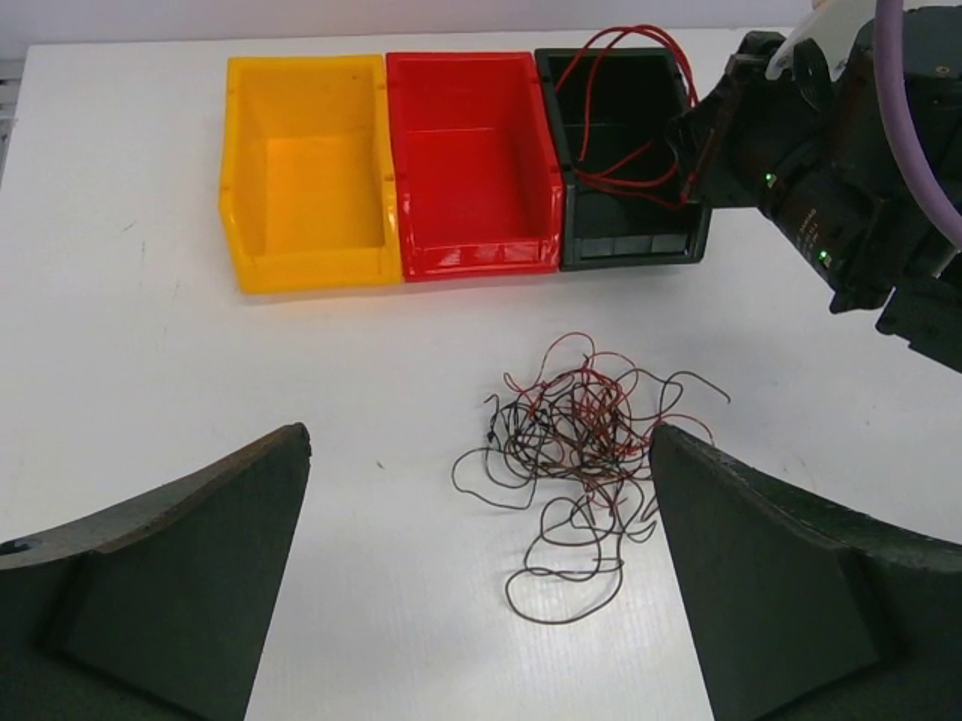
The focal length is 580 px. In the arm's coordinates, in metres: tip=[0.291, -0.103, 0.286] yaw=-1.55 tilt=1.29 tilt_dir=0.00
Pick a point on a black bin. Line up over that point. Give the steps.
Black bin: at (612, 232)
Going straight down, the gripper lands at: (452, 558)
Offset right in the image ≈ 0.124 m
Offset up in the image ≈ 0.255 m
Image right, in the arm's axes = (cos(yaw), sin(yaw)) = (cos(-1.55), sin(-1.55)) = (0.021, -1.000)
Image up, in the arm's axes = (-sin(yaw), cos(yaw)) = (1.000, 0.021)
Move = offset right · image right + offset up · image up = 0.124 · (0.021, -1.000) + 0.255 · (1.000, 0.021) = (0.258, -0.119) m
Goal = tip + move = (0.291, -0.103) + (0.258, -0.119) = (0.549, -0.222) m
Distance to move = √(0.258² + (-0.119)²) = 0.284 m
Lined up already (within 0.02 m)? 0.284 ≥ 0.02, so no
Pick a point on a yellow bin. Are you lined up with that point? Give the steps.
Yellow bin: at (308, 196)
Going straight down, the gripper lands at: (452, 558)
Offset right in the image ≈ -0.130 m
Offset up in the image ≈ 0.294 m
Image right, in the arm's axes = (cos(yaw), sin(yaw)) = (cos(-1.55), sin(-1.55)) = (0.021, -1.000)
Image up, in the arm's axes = (-sin(yaw), cos(yaw)) = (1.000, 0.021)
Move = offset right · image right + offset up · image up = -0.130 · (0.021, -1.000) + 0.294 · (1.000, 0.021) = (0.291, 0.136) m
Goal = tip + move = (0.291, -0.103) + (0.291, 0.136) = (0.582, 0.033) m
Distance to move = √(0.291² + 0.136²) = 0.321 m
Lined up (within 0.02 m)? 0.321 ≥ 0.02, so no
